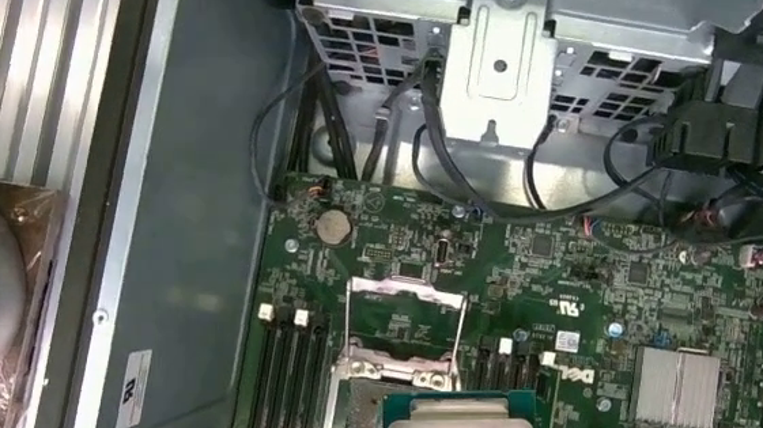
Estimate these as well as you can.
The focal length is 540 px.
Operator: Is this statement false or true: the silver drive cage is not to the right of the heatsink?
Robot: True.
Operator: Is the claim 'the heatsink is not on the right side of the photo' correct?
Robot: No.
